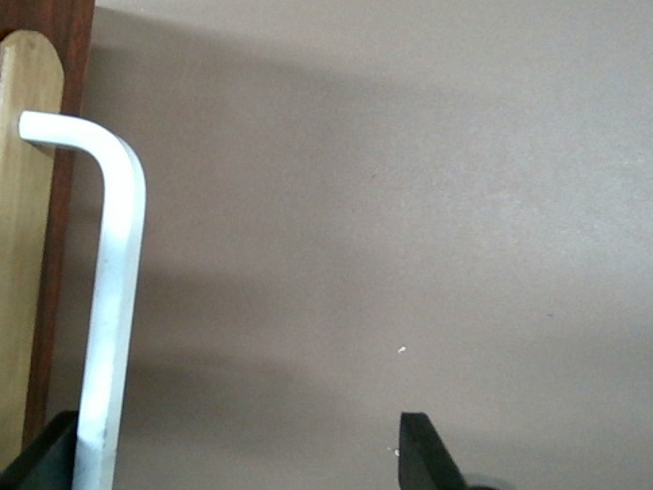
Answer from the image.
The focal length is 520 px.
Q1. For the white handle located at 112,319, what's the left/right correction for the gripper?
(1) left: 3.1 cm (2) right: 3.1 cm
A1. 1

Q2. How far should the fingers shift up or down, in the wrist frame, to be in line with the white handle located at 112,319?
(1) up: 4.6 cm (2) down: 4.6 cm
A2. 1

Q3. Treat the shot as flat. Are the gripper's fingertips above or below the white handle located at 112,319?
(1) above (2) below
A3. 2

